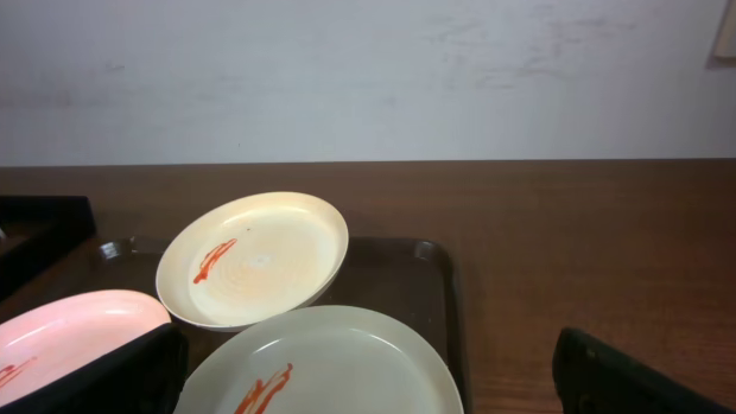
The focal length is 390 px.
From where this photo was taken, how far away is the point at (621,304)? Tell me briefly.
=> 32.5 cm, roughly.
Estimate the depth separation of the point at (552,172) relative to the point at (337,316). Tell me briefly.
=> Close to 24.2 cm.
How far off is the point at (186,288) from the point at (103,37)? Tell me briefly.
=> They're about 48.8 cm apart.
